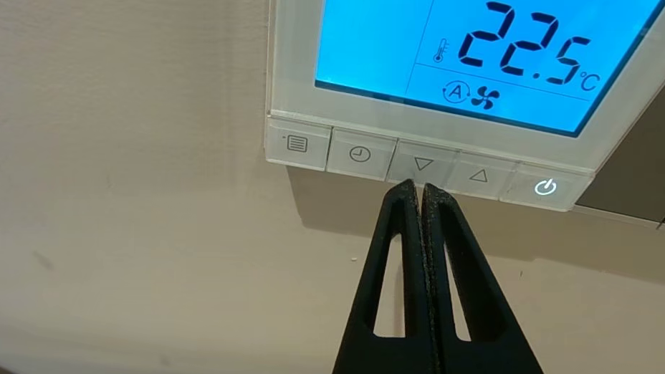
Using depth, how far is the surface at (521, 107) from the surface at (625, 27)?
The real-world distance between the surface at (521, 107) and the surface at (625, 27) is approximately 2.6 centimeters.
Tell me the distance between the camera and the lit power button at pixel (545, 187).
The distance between the camera and the lit power button at pixel (545, 187) comes out to 12.1 centimeters.
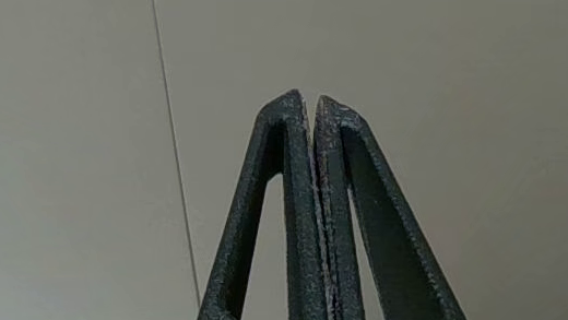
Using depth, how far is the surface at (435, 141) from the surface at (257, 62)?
The real-world distance between the surface at (435, 141) and the surface at (257, 62) is approximately 8.7 centimeters.
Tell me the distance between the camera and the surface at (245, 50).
The distance between the camera and the surface at (245, 50) comes out to 29.1 centimeters.
